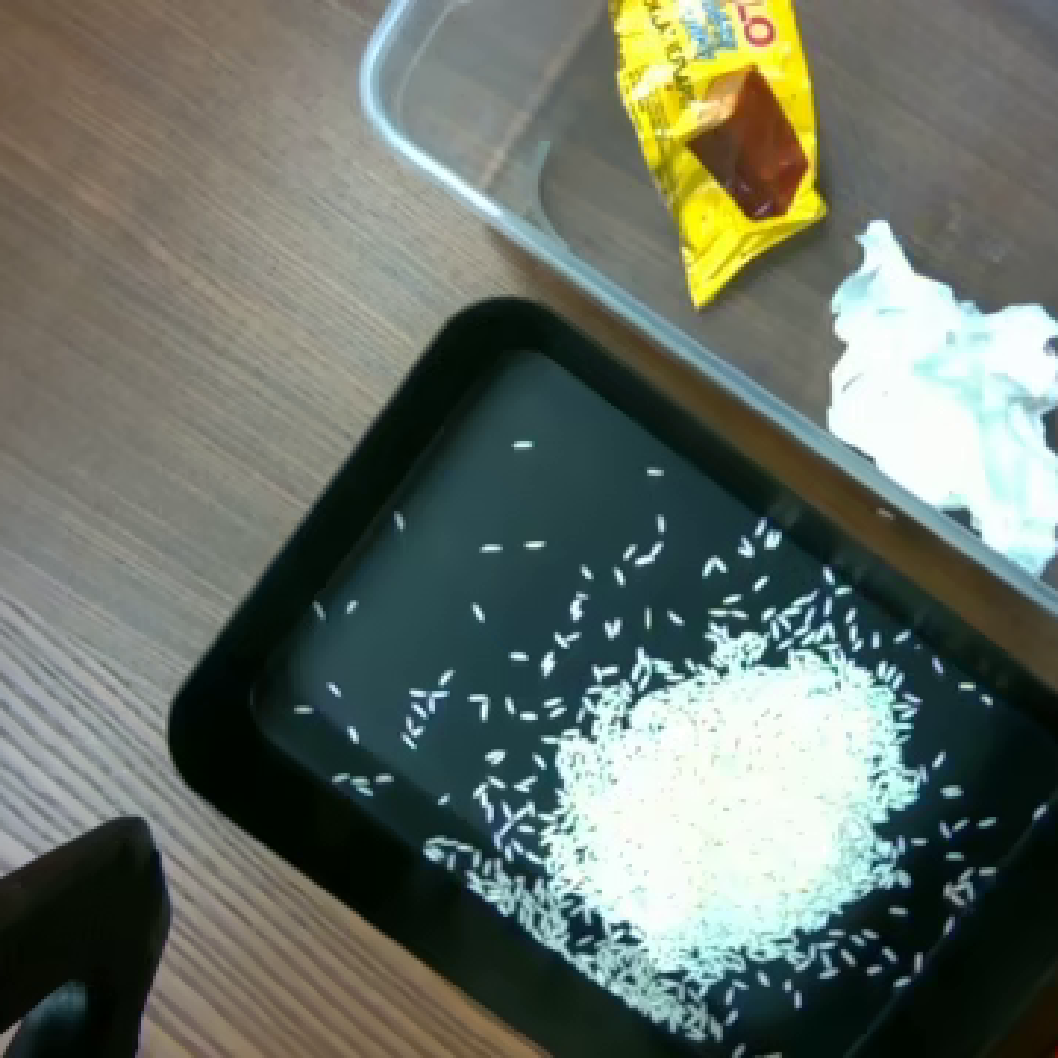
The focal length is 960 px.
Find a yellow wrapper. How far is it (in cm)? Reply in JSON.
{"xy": [695, 42], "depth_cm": 27.1}
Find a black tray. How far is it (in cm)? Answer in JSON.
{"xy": [530, 451], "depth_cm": 33.0}
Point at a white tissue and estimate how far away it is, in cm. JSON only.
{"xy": [947, 371], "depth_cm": 29.6}
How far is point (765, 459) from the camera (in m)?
0.33
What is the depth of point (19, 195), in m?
0.33
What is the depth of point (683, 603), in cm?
33.0
